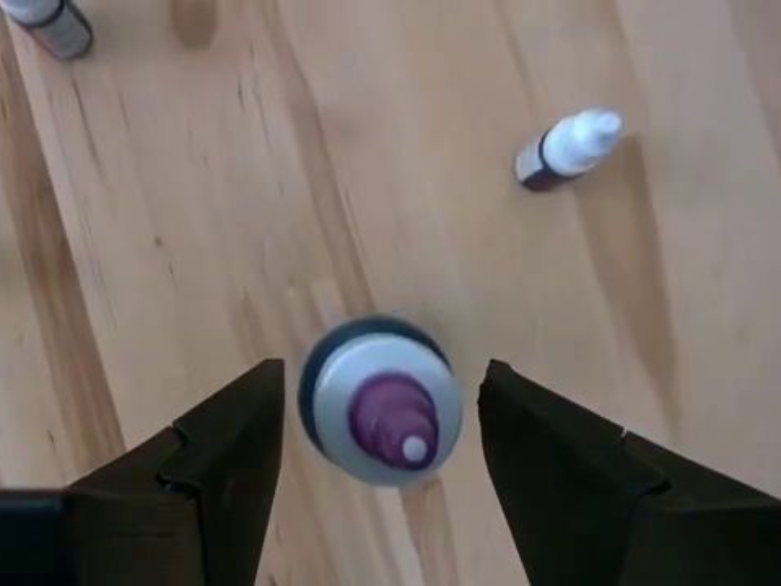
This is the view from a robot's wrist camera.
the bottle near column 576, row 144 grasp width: 17 millimeters
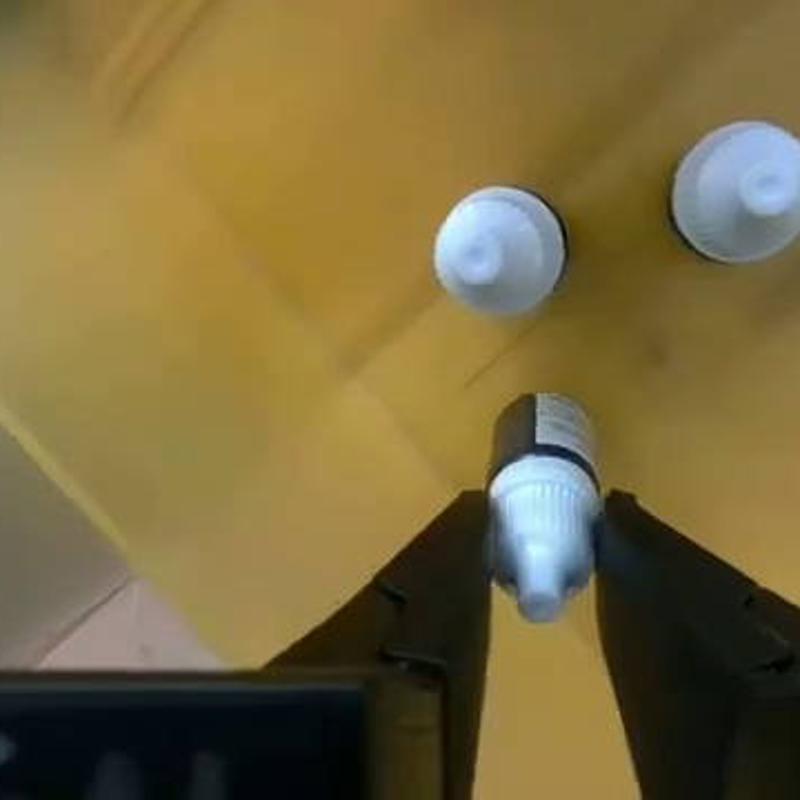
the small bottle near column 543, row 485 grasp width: 15 millimeters
